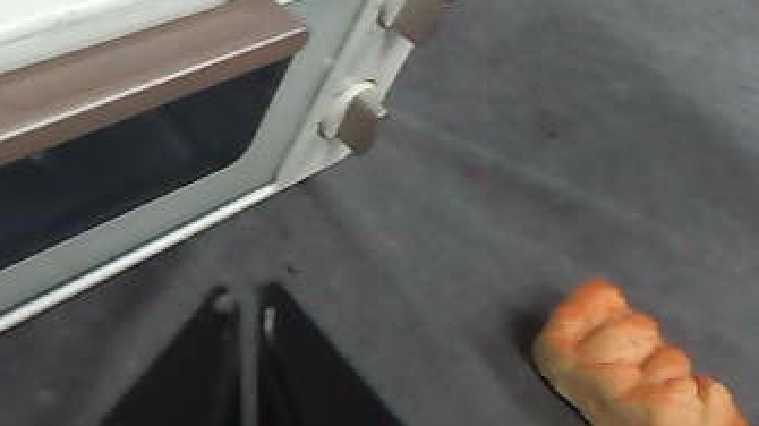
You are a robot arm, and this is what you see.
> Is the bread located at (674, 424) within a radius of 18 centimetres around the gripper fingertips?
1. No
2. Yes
1. No
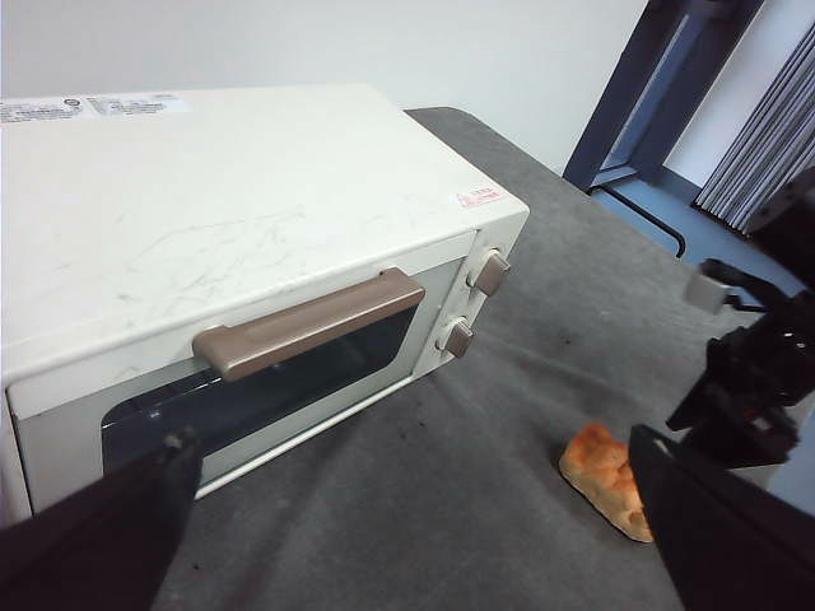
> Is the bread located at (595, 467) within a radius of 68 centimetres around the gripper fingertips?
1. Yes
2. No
1. Yes
